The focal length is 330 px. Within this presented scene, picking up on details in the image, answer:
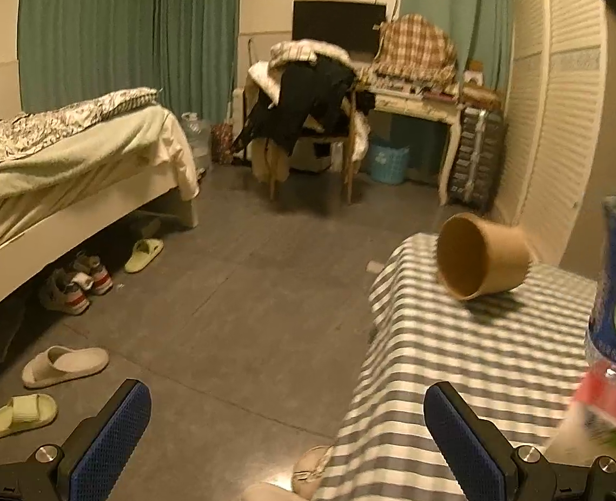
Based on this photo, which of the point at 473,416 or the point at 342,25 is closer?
the point at 473,416

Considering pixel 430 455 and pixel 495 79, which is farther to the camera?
pixel 495 79

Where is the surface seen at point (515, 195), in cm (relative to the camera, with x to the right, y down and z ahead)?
(128.7, -37.6, 176.8)

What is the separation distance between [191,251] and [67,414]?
0.875m

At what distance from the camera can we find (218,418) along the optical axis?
70.1 cm

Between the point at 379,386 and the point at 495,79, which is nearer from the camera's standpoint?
the point at 379,386

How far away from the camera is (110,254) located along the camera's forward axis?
51.83 inches

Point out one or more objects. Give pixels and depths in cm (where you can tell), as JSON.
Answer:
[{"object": "striped table", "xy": [393, 450], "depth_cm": 17.6}, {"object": "desk", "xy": [412, 102], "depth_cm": 196.0}, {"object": "brown paper cup", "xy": [483, 256]}, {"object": "bed", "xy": [1, 199]}, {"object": "louvred wardrobe", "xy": [558, 80]}]

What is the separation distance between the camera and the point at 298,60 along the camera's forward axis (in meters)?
1.362

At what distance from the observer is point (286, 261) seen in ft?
4.424

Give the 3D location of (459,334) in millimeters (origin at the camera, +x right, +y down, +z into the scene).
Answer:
(141, 74, 279)

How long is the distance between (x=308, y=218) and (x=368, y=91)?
817 millimetres

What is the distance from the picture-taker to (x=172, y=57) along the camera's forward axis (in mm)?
2785

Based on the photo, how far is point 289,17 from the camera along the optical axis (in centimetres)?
229.2

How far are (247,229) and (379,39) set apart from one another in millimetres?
1783

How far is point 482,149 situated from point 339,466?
2.238m

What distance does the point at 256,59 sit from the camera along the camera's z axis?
101.44 inches

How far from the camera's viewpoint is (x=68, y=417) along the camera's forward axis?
0.612 meters
